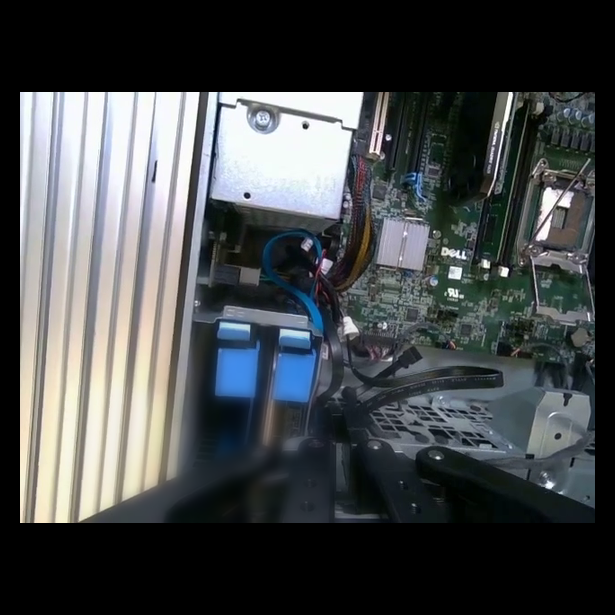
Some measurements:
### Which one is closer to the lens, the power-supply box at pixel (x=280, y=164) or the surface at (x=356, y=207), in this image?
The power-supply box at pixel (x=280, y=164).

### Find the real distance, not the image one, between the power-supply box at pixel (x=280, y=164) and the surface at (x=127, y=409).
Around 28.1 centimeters.

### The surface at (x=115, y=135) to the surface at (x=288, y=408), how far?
Around 28.1 centimeters.

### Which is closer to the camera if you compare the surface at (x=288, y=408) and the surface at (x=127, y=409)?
The surface at (x=288, y=408).

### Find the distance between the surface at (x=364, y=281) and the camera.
Around 32.6 centimeters.

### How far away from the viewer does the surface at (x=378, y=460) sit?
Around 10.5 centimeters.

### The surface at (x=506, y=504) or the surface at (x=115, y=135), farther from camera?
The surface at (x=115, y=135).

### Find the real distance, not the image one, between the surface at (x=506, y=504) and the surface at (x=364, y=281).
Around 25.2 centimeters.

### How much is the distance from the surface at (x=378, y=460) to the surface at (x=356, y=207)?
Around 17.9 centimeters.

